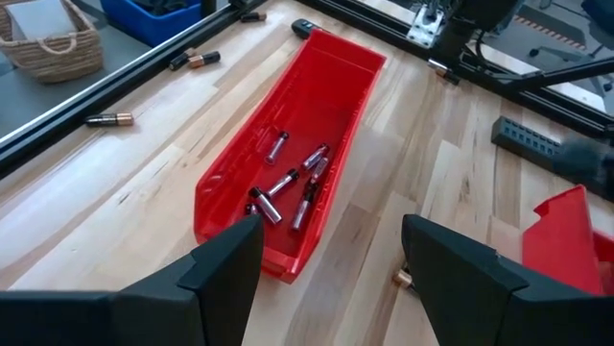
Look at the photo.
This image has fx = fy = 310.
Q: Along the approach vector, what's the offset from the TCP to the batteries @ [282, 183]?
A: 237 millimeters
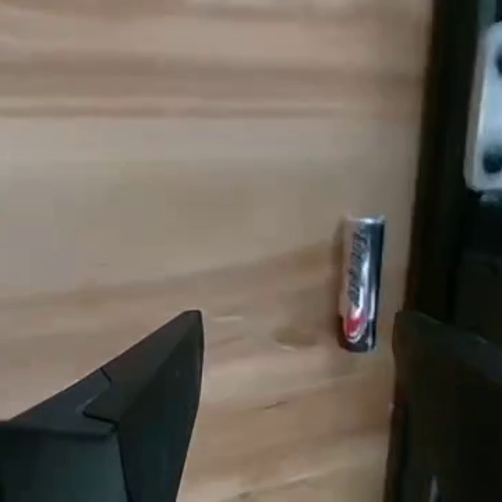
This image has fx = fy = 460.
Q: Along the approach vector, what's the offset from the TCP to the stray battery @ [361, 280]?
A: 56 millimeters
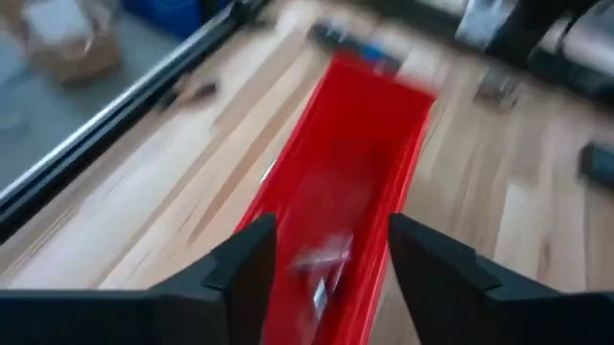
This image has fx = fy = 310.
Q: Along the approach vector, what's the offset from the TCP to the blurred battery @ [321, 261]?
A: 146 millimeters
